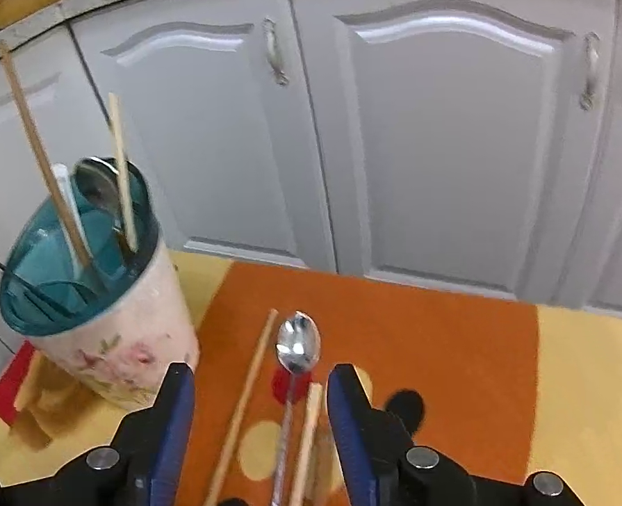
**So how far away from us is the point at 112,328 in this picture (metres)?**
0.214 metres

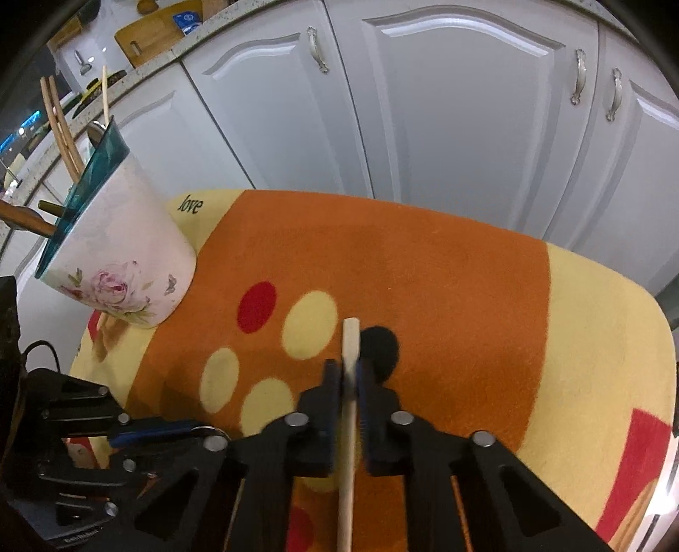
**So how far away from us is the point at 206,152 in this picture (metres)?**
0.607 metres

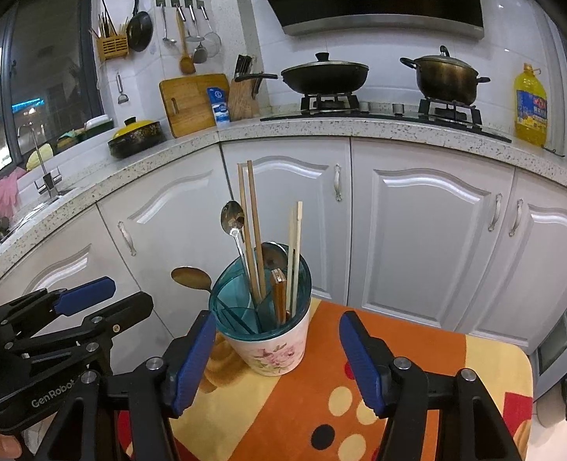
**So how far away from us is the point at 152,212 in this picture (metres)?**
0.611 metres

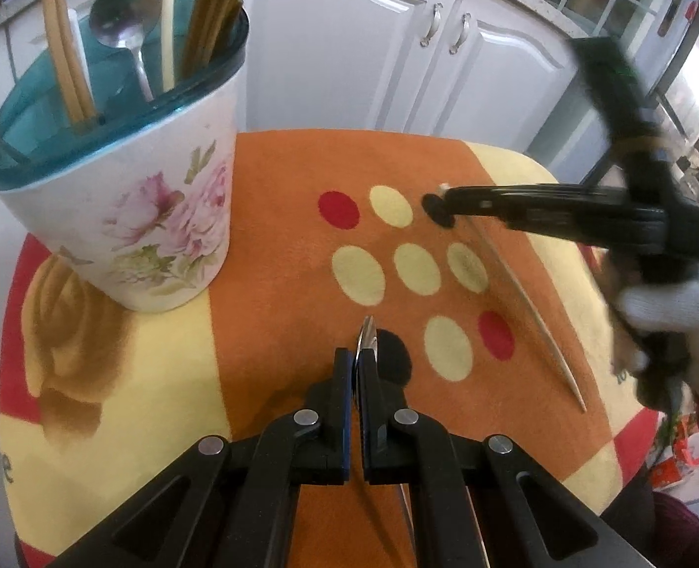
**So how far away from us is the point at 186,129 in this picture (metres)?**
0.071 metres

